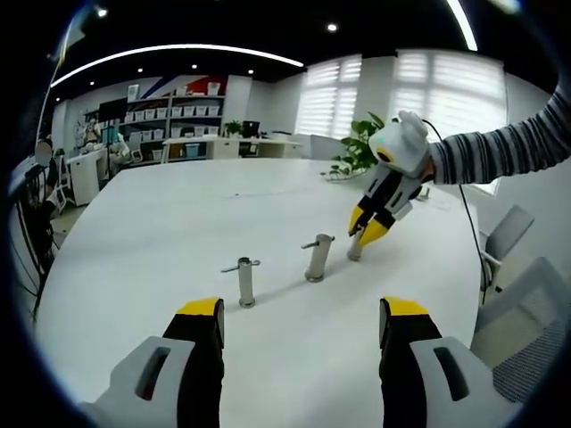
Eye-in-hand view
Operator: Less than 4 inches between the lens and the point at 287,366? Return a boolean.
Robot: False
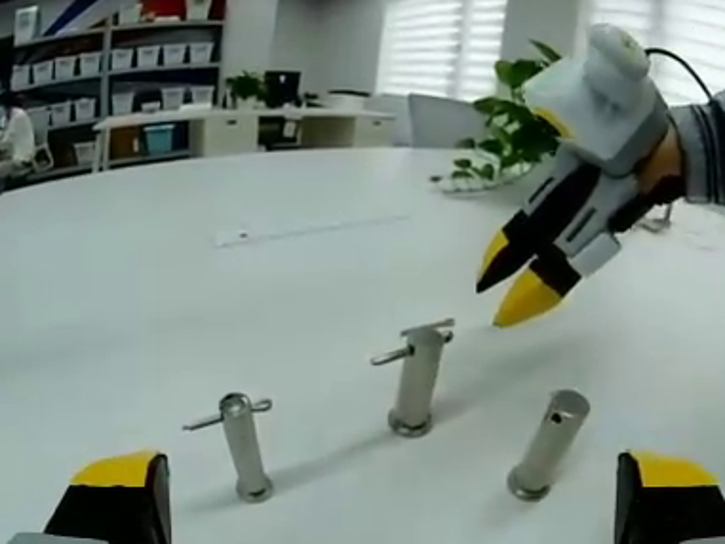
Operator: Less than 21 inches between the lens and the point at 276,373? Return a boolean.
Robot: True
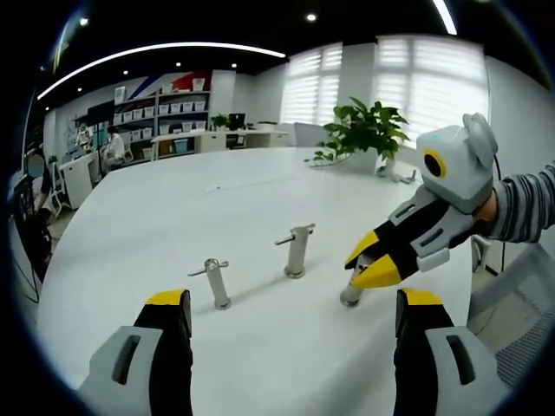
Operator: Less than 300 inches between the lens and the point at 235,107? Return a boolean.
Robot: True
